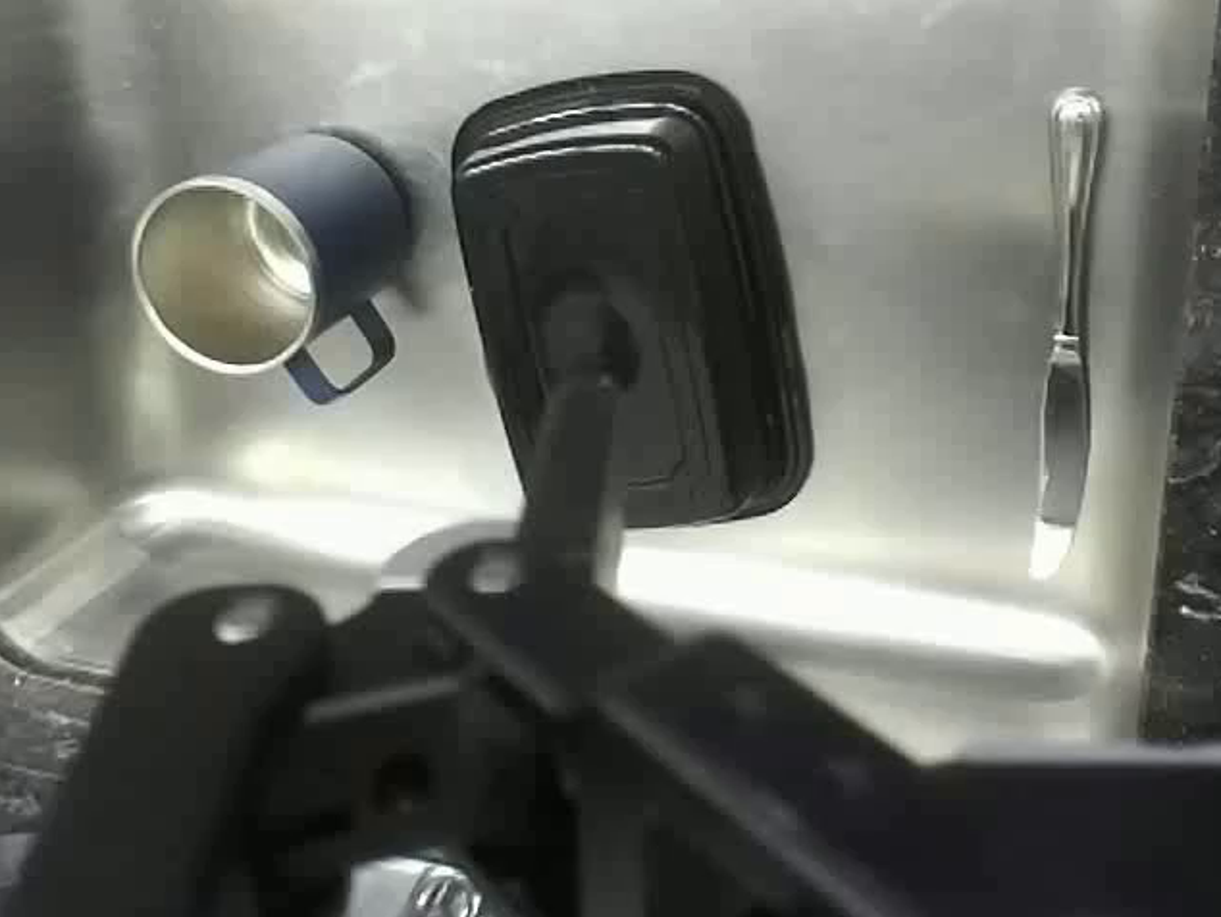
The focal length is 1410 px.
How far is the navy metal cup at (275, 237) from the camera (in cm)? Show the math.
True span ≈ 11.8 cm
Endpoints: (230, 373), (310, 134)
Apparent span = sqrt((310 - 230)^2 + (373 - 134)^2) = 252 px
Depth = focal length * true span / apparent span = 1410 * 11.8 / 252 = 66.0 cm
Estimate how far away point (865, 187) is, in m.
0.637
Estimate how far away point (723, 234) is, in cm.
62.3
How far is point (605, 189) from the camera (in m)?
0.620
